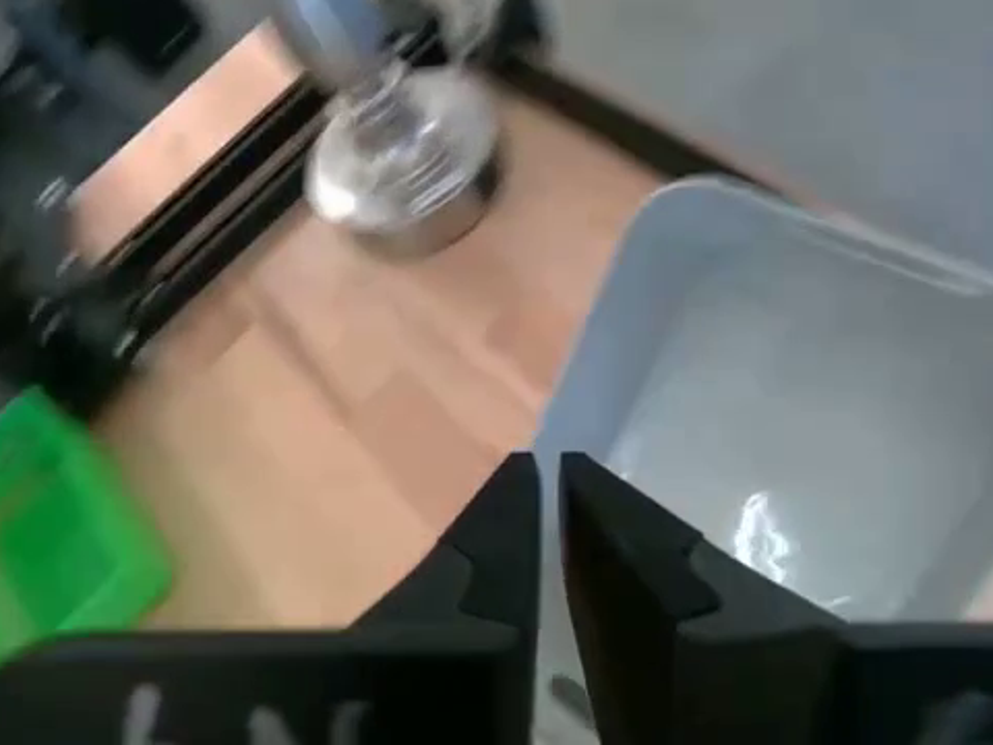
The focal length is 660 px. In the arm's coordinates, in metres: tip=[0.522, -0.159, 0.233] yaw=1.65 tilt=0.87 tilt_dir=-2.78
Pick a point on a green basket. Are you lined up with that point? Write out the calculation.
Green basket: at (23, 547)
Where the gripper would land, going straight down: (666, 627)
Gap right in the image: about -0.387 m
Gap up in the image: about 0.056 m
Image right, in the arm's axes = (cos(yaw), sin(yaw)) = (cos(1.65), sin(1.65)) = (-0.079, 0.997)
Image up, in the arm's axes = (-sin(yaw), cos(yaw)) = (-0.997, -0.079)
Move = gap right * image right + gap up * image up = -0.387 * (-0.079, 0.997) + 0.056 * (-0.997, -0.079) = (-0.025, -0.390) m
Goal = tip + move = (0.522, -0.159) + (-0.025, -0.390) = (0.497, -0.549) m
Length of the move = sqrt((-0.025)^2 + (-0.390)^2) = 0.391 m
Lined up (within 0.02 m)? 0.391 >= 0.02, so no
